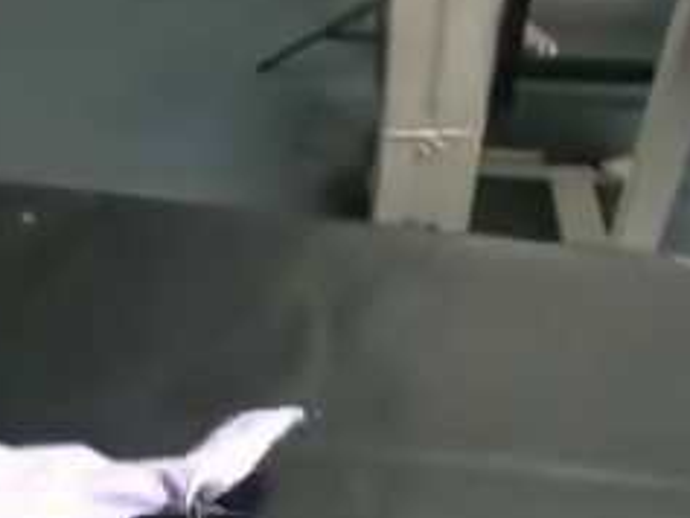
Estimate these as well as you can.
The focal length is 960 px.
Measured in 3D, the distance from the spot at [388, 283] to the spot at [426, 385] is 0.06 meters.
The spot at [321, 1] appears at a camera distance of 2.73 meters.
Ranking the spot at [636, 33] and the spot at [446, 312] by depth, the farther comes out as the spot at [636, 33].
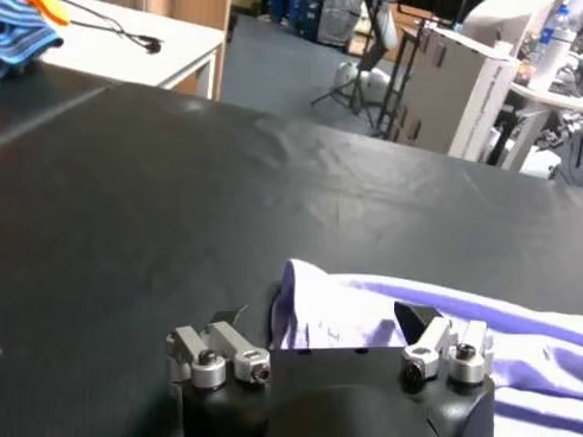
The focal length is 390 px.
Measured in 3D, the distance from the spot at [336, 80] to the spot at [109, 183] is 3.86 meters.
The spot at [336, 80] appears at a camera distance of 3.92 meters.
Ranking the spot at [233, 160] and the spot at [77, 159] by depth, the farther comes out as the spot at [233, 160].
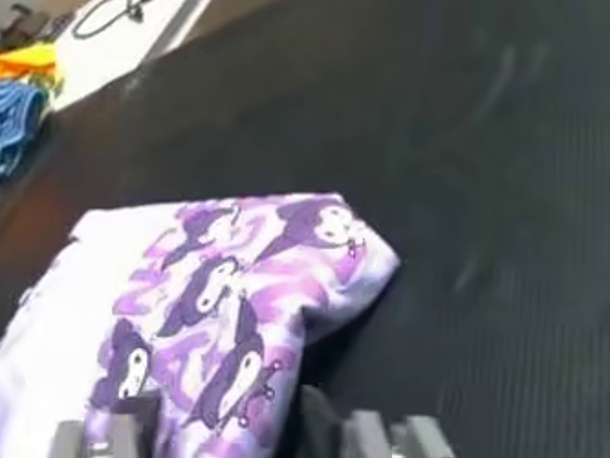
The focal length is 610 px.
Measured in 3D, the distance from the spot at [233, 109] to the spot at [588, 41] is 0.27 meters.
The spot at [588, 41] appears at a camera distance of 0.32 meters.
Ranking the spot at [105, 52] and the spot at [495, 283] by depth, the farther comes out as the spot at [105, 52].
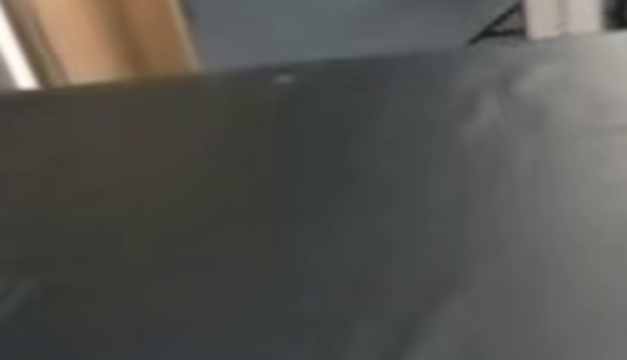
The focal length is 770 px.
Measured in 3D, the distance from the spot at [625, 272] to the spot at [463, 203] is 0.09 meters.
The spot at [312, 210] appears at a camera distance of 0.37 meters.
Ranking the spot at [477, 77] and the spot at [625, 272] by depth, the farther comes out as the spot at [477, 77].
